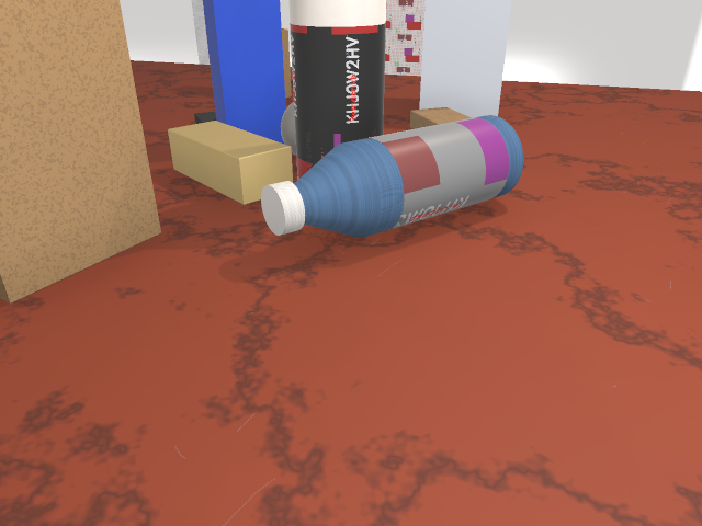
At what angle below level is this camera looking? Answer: Approx. 28°.
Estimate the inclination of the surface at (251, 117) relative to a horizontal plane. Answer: Approx. 90°.
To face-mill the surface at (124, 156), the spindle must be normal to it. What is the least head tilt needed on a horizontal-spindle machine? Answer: Approx. 0°.
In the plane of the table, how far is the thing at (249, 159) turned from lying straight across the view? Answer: Approx. 48°.
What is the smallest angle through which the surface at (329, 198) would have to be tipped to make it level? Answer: Approx. 72°.
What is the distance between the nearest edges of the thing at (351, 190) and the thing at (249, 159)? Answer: Approx. 6cm.
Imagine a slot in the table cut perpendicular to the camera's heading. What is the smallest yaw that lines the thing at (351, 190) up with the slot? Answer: Approx. 35°.
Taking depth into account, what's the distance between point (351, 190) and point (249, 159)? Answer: Approx. 11cm.
